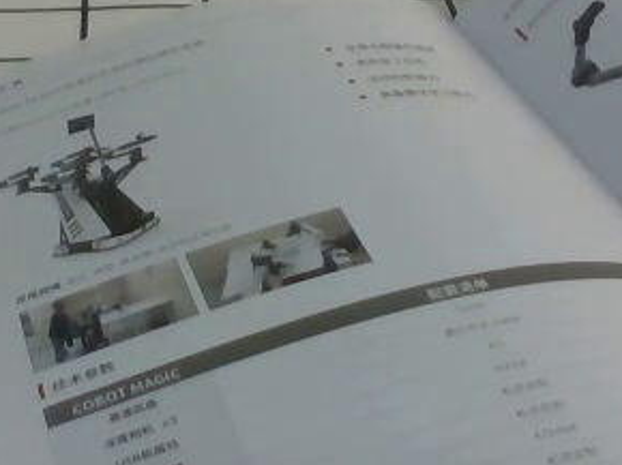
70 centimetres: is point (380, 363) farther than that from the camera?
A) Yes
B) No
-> B
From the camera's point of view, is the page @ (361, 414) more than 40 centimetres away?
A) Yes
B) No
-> B
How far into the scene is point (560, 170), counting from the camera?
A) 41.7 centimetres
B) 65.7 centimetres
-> A
